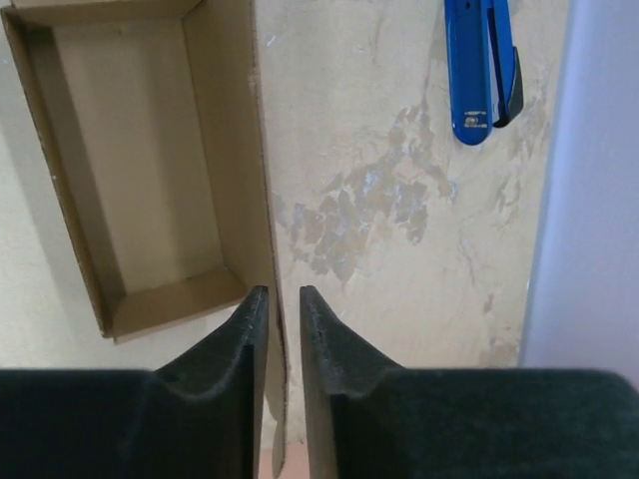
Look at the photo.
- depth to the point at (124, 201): 11 in
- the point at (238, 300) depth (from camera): 11 in
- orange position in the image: not visible
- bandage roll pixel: not found
